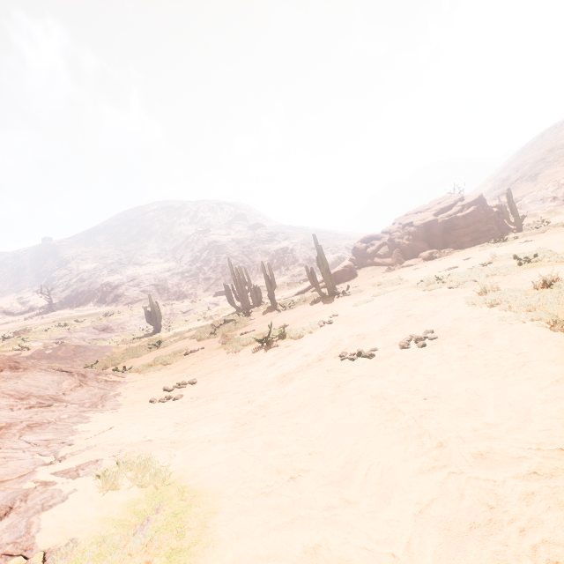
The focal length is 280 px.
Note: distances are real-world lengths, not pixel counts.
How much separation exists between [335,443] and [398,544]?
45.6 inches

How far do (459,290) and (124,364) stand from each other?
588 inches

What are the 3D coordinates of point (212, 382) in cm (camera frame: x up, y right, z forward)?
(-222, -152, 620)

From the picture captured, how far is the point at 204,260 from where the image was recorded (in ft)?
217

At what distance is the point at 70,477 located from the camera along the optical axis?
2.61 m

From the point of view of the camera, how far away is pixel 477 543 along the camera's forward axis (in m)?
1.56

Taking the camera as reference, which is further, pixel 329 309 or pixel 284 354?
pixel 329 309

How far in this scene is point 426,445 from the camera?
7.82ft

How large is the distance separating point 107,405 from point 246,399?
306 centimetres

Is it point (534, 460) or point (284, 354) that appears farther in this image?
point (284, 354)

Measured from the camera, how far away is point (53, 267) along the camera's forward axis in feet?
251

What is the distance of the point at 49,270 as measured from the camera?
76.2 meters

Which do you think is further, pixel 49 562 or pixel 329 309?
pixel 329 309

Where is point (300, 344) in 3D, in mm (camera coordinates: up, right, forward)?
(-1627, 496, 7387)

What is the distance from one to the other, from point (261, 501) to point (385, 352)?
3.35 meters

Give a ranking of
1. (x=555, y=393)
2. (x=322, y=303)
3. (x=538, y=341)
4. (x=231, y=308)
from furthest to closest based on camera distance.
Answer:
(x=231, y=308) → (x=322, y=303) → (x=538, y=341) → (x=555, y=393)

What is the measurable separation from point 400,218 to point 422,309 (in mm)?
25310

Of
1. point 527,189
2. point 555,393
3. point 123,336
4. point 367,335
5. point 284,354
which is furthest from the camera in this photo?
point 527,189

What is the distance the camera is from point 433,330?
5.15 meters

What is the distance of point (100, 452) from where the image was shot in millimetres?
3170

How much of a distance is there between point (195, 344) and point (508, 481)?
1359cm

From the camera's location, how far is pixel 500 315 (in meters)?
5.02

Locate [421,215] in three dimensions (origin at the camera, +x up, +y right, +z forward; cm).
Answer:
(590, 1238, 2500)
